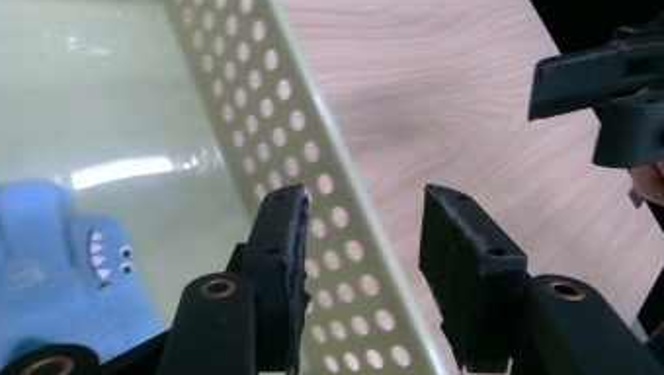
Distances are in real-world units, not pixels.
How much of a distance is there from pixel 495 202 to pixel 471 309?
310mm

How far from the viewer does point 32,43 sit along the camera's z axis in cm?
19.7

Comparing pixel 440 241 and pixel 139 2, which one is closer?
pixel 440 241

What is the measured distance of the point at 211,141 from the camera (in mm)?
230

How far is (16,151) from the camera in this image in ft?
0.583

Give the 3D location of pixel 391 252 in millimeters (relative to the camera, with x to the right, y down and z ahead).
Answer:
(23, 25, 164)

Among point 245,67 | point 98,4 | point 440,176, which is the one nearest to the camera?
point 245,67

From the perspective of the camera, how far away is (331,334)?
194 millimetres

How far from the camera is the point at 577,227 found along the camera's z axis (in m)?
0.427

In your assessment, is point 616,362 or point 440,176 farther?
point 440,176

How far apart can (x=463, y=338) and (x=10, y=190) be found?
0.173m

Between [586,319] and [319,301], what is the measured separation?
145mm

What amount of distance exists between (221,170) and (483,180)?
0.767 feet

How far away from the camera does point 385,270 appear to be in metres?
0.162

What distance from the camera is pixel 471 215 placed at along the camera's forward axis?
0.085 metres

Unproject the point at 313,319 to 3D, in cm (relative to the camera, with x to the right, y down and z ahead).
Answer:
(-0.9, 6.3, 20.1)

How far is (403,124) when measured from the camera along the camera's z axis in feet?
1.088
